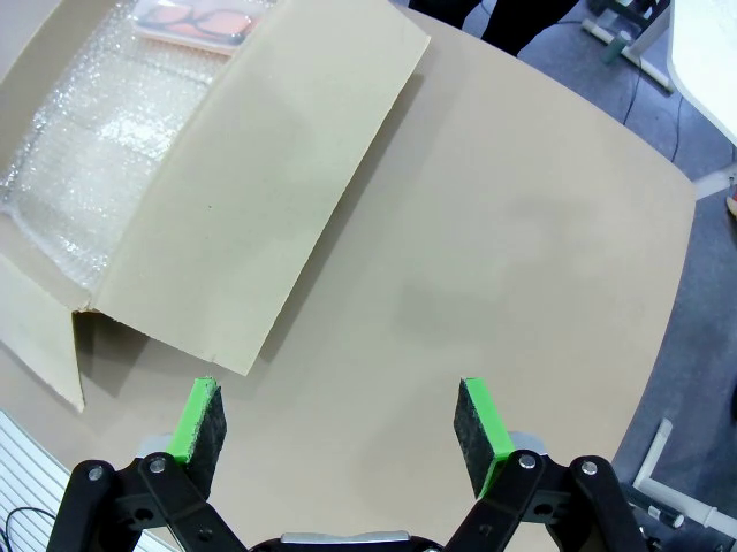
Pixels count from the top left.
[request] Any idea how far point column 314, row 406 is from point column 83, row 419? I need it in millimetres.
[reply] 236 mm
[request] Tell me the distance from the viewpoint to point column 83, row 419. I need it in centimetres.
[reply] 32.6 cm
